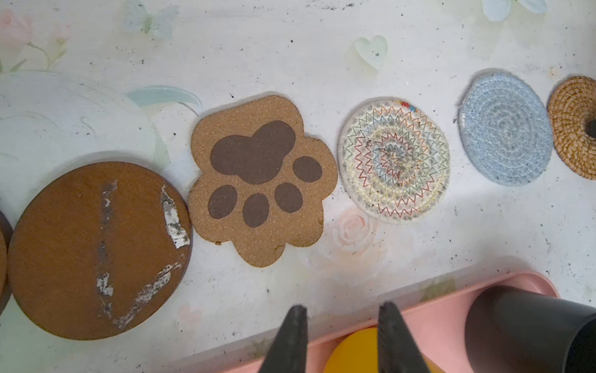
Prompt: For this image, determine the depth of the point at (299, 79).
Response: 11.6 in

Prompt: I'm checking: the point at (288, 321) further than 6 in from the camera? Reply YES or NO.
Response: NO

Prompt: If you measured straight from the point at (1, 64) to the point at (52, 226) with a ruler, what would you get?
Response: 4.9 in

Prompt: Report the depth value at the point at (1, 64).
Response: 10.8 in

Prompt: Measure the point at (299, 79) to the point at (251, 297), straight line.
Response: 6.7 in

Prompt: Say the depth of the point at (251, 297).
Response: 10.9 in

